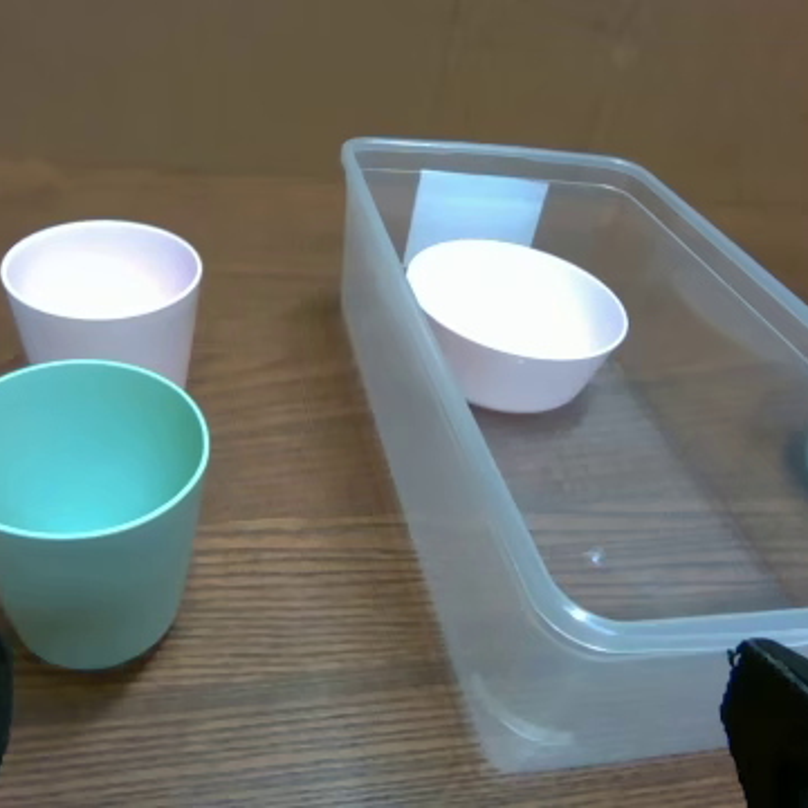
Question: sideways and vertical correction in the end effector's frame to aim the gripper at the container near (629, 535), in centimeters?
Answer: 11.8 centimetres right, then 13.0 centimetres down

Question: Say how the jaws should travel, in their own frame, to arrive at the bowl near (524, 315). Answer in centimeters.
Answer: 8.9 centimetres right, then 7.1 centimetres down, then 34.5 centimetres forward

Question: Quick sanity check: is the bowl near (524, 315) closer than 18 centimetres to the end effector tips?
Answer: no

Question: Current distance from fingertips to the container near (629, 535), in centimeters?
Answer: 27.1 centimetres

